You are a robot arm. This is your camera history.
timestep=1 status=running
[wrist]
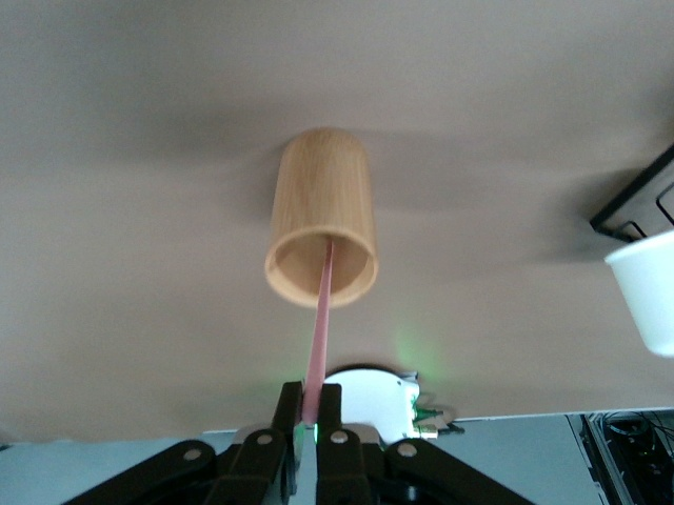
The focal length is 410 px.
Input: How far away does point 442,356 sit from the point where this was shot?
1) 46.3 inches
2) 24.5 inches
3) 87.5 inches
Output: 2) 24.5 inches
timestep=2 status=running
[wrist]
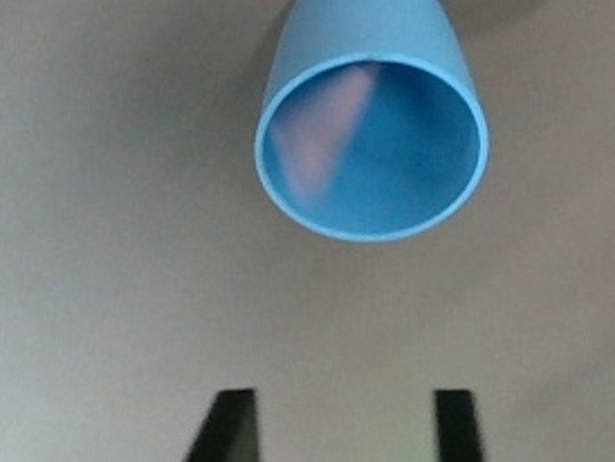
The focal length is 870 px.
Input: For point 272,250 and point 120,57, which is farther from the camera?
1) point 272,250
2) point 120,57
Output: 1) point 272,250
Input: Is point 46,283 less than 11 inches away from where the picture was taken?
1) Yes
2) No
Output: 2) No
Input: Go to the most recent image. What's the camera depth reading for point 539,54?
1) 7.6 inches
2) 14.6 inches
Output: 2) 14.6 inches
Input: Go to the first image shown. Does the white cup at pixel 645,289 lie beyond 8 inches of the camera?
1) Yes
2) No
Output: 1) Yes
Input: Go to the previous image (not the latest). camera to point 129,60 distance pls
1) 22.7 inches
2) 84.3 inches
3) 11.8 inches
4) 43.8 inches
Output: 3) 11.8 inches
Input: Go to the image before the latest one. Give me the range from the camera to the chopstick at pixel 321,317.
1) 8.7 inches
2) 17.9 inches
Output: 1) 8.7 inches
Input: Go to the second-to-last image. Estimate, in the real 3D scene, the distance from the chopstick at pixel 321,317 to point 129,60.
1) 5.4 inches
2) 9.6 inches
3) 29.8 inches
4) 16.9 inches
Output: 2) 9.6 inches
